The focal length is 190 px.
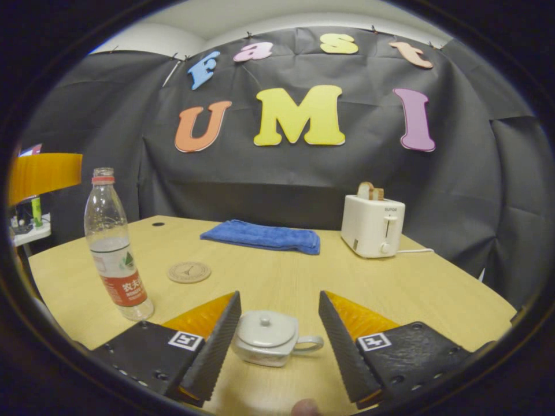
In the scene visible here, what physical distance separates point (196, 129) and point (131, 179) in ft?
1.631

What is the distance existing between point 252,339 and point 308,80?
0.896 m

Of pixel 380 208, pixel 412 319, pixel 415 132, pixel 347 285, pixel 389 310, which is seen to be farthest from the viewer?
pixel 415 132

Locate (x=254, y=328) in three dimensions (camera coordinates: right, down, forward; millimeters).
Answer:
(-22, 120, 129)

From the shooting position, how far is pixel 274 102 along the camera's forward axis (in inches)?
25.65

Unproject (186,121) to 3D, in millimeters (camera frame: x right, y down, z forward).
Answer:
(-475, -510, 773)

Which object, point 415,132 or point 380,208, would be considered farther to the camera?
point 415,132

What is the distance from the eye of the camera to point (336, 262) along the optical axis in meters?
0.421

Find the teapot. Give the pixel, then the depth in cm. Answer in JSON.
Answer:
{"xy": [270, 337], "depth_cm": 11.8}

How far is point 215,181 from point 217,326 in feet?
2.380

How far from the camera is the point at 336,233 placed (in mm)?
660

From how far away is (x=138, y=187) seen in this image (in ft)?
2.736

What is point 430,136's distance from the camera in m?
0.450

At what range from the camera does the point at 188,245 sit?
0.481 metres

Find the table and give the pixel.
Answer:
[432, 288]

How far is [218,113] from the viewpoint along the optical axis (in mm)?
731

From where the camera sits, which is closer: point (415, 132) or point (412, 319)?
point (412, 319)

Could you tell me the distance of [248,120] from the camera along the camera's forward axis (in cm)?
69.4

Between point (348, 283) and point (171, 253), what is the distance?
0.428m
